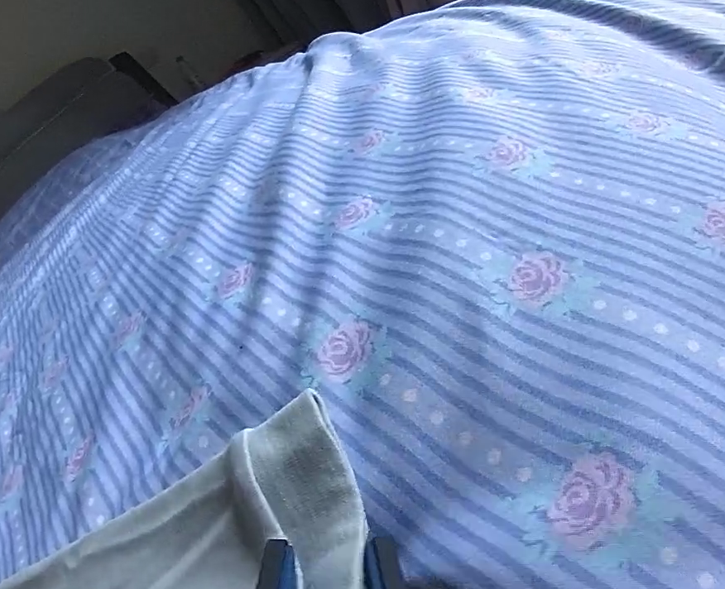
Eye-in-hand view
From where the picture was taken, the spot at pixel (576, 527) is about 9.1cm away.
The camera depth at the spot at pixel (194, 123) is 66.3cm.
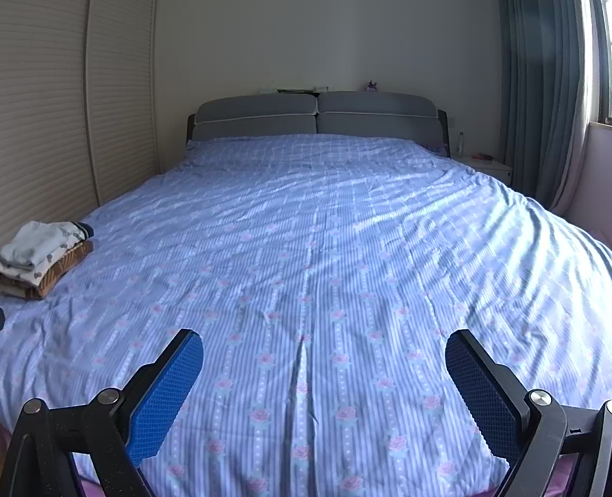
From where the picture was taken, the spot at pixel (403, 155) is about 158.6cm away.
The camera depth at the spot at pixel (429, 192) is 101.0cm.
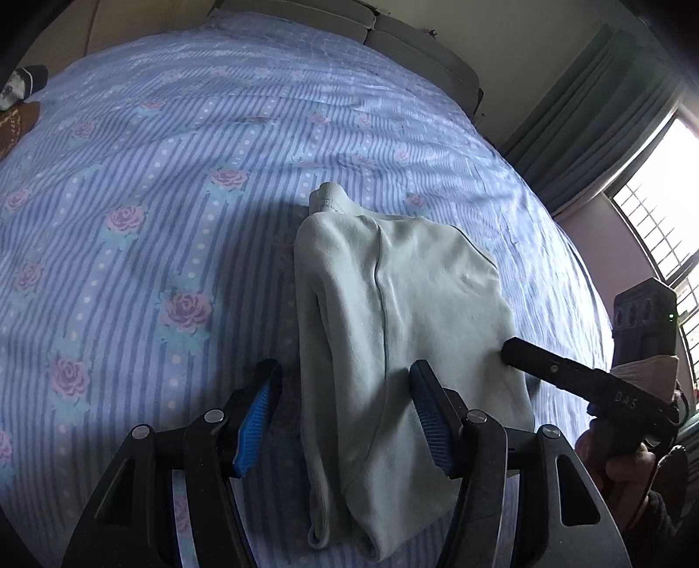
From where the picture was taken, the spot at pixel (451, 455) is about 6.3cm away.
The camera depth at the spot at pixel (563, 211) is 132.9cm.
